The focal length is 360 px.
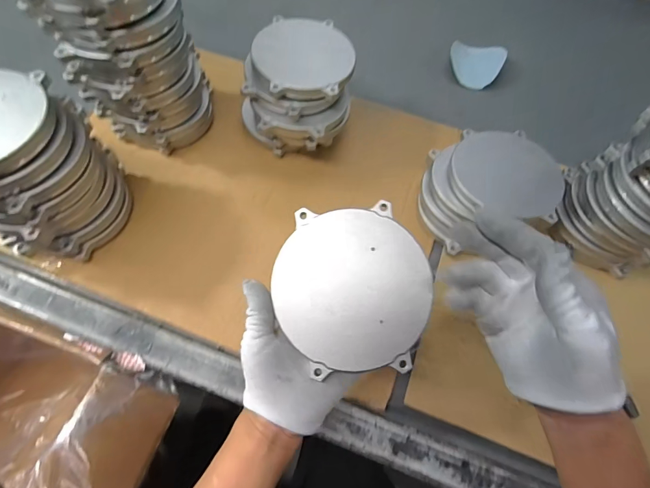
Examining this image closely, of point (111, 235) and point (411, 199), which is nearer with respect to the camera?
point (111, 235)

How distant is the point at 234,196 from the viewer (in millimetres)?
504

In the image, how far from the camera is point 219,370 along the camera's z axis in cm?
38.9

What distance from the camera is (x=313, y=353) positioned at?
29.4cm

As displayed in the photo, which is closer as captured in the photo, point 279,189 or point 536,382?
point 536,382

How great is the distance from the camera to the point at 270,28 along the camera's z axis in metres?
0.48

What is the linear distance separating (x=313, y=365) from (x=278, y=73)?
1.127 ft

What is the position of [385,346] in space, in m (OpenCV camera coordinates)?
(0.049, 0.082, 0.293)

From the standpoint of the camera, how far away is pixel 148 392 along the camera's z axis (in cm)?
52.5

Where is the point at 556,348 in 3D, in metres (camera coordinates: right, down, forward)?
(0.138, 0.062, 0.218)

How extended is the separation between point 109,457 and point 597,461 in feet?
1.75

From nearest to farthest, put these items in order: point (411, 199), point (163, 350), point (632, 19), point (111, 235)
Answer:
point (163, 350)
point (111, 235)
point (411, 199)
point (632, 19)

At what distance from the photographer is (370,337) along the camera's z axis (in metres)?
0.29

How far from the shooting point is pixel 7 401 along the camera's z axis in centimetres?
62.2

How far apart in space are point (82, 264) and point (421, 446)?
43.5 centimetres

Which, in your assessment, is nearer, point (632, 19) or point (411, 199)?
point (411, 199)

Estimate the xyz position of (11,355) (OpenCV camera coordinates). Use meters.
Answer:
(-0.471, 0.168, 0.548)

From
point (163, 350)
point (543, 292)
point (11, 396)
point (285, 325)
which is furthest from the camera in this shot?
point (11, 396)

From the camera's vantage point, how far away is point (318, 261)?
300 mm

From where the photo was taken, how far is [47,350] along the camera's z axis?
0.53m

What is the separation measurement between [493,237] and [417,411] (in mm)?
229

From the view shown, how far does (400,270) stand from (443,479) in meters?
0.22

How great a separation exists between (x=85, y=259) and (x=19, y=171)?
0.14 meters
